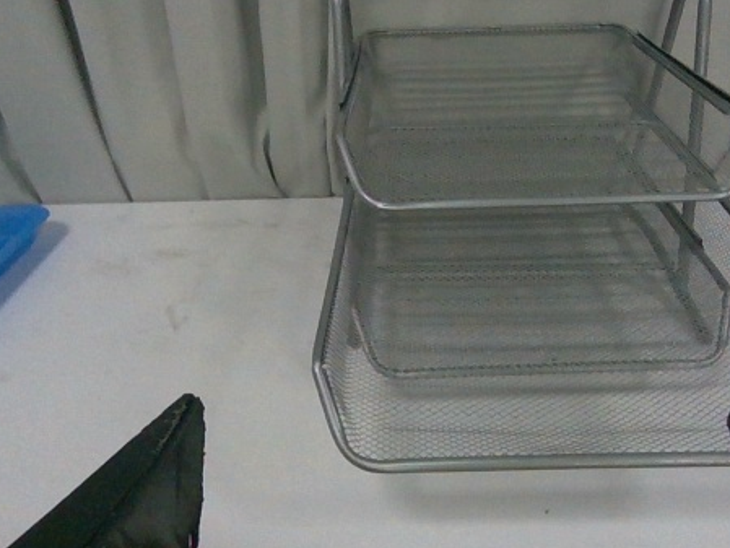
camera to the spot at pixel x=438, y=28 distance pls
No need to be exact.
Its depth is about 64 cm.
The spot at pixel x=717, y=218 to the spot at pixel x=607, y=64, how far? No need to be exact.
29 cm
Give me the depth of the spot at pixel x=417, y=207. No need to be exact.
Estimated at 39 cm.
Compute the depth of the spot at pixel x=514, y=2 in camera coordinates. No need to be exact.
The depth is 63 cm.
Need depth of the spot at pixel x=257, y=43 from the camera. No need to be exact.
Somewhere near 64 cm.
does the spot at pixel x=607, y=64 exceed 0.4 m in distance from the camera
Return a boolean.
true
